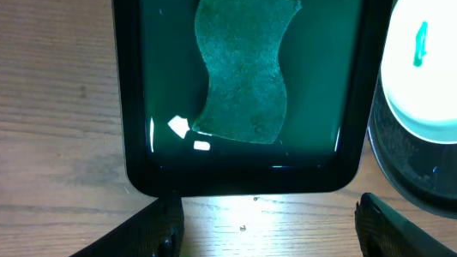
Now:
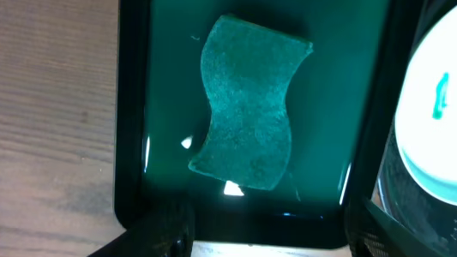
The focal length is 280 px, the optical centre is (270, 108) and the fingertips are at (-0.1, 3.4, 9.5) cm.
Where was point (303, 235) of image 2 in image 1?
[304, 182]
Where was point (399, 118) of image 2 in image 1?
[384, 68]
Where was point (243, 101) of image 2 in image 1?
[239, 61]
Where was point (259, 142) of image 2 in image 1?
[257, 100]
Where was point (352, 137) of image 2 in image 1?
[342, 90]
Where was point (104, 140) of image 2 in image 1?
[105, 113]
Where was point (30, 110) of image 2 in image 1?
[26, 90]
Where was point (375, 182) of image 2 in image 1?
[366, 129]
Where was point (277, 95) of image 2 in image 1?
[270, 53]
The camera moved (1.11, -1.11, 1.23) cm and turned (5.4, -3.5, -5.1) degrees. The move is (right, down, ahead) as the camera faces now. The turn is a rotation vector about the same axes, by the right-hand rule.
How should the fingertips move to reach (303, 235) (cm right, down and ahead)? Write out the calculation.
Match in image 1: (304, 182)
Lens distortion: small
Without the rotation = (304, 182) rotated by (-5.4, 3.5, 5.1) degrees = (315, 215)
Disparity in y = 215 - 235 = -20 px
Pixels from centre = 215 - 108 = 107 px
Depth = (focal length * move down - pixels from centre * move ahead) / disparity = (280 * (-1.11) - 107 * 1.23) / (-20) = (-310.8 - 131.61) / (-20) = -442.41 / (-20) = 22.1 cm
Right of the camera = (x - centre x) * depth / focal length = (303 - 270) * 22.1 / 280 = 2.6 cm
Down from the camera = (y - centre y) * depth / focal length = (235 - 108) * 22.1 / 280 = 10.0 cm
From the fingertips = (right, down, depth) - fingertips = (2.6, 10.0, 22.1) - (-0.1, 3.4, 9.5) = (2.7, 6.6, 12.6) cm
Between the fingers? no
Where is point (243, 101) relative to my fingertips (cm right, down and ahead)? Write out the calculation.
Match in image 1: (239, 61)
Lens distortion: small
Without the rotation = (239, 61) rotated by (-5.4, 3.5, 5.1) degrees = (260, 86)
Disparity in x = 260 - 243 = 17 px
Pixels from centre = 260 - 270 = -10 px
Depth = (focal length * move right - pixels from centre * move ahead) / disparity = (280 * 1.11 - (-10) * 1.23) / 17 = (310.8 - (-12.3)) / 17 = 323.1 / 17 = 19.0 cm
Right of the camera = (x - centre x) * depth / focal length = (243 - 270) * 19.0 / 280 = -1.8 cm
Down from the camera = (y - centre y) * depth / focal length = (101 - 108) * 19.0 / 280 = -0.5 cm
From the fingertips = (right, down, depth) - fingertips = (-1.8, -0.5, 19.0) - (-0.1, 3.4, 9.5) = (-1.7, -3.9, 9.5) cm
Between the fingers? no
